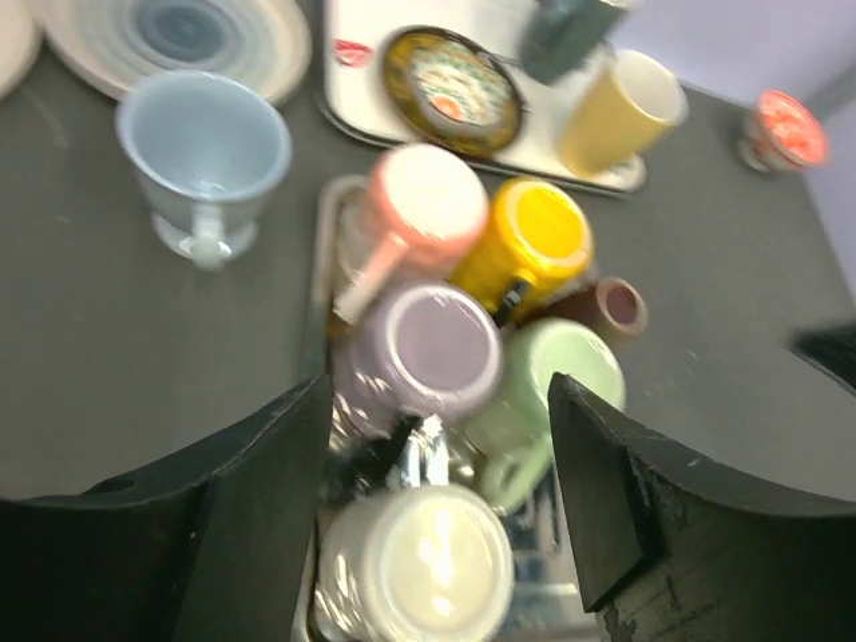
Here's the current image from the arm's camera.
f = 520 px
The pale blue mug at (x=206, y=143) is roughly 8.7 cm across.
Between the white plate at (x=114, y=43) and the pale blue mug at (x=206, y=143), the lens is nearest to the pale blue mug.
